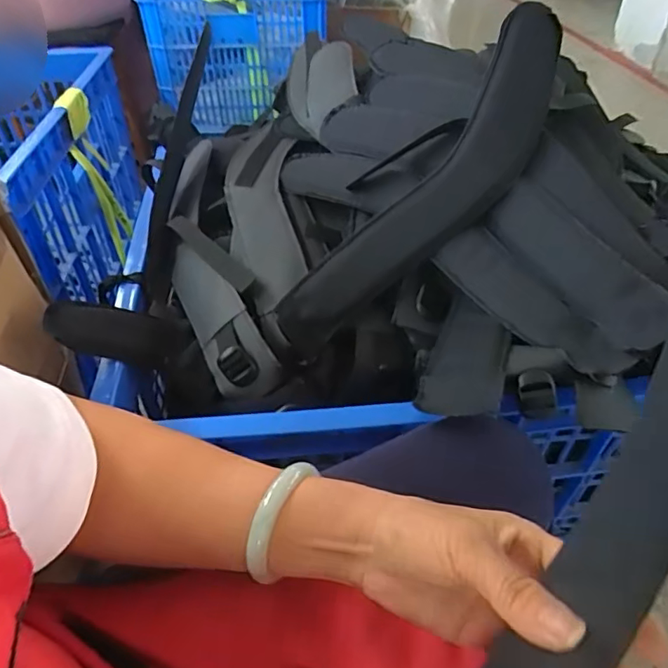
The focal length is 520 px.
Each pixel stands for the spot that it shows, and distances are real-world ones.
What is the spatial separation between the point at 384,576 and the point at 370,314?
1.085 feet

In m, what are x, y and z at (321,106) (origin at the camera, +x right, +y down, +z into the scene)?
(-0.017, -0.315, 0.710)

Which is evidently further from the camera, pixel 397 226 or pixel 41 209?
pixel 41 209

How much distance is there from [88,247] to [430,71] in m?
0.675

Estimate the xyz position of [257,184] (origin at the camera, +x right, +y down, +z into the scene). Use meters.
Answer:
(-0.098, -0.193, 0.666)

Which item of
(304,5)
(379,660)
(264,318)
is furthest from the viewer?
(304,5)

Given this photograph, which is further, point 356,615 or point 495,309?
point 495,309

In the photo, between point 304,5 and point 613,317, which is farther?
point 304,5

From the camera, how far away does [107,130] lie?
108.8cm

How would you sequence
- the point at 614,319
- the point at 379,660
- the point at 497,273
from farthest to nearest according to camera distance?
1. the point at 497,273
2. the point at 614,319
3. the point at 379,660

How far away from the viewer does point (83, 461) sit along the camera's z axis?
29.3cm

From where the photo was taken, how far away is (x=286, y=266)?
1.939 feet

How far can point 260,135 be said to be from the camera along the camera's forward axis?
2.492ft

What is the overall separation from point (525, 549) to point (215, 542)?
170mm

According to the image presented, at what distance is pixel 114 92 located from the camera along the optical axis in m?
1.127

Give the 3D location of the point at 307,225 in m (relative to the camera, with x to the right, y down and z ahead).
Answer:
(-0.032, -0.132, 0.632)

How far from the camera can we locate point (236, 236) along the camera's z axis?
63.1cm

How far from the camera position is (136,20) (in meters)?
1.391

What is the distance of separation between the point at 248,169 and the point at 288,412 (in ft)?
1.192

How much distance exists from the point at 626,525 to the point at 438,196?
1.296 feet

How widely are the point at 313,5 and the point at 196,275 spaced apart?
30.34 inches

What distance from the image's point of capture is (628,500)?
23.8cm

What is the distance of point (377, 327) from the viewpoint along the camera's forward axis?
57.3cm
